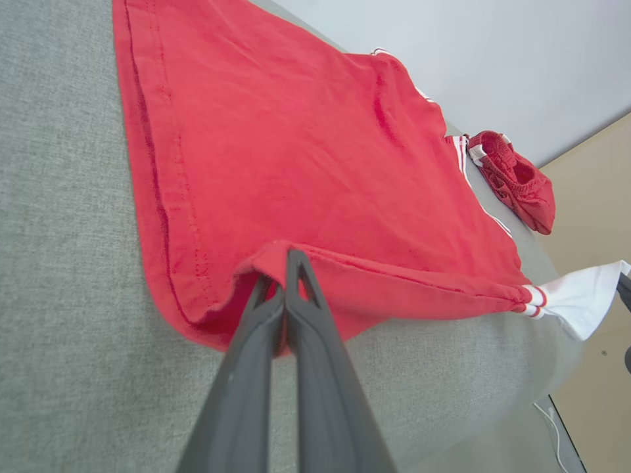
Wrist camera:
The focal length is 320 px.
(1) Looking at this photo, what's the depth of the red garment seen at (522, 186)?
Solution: roughly 44.4 centimetres
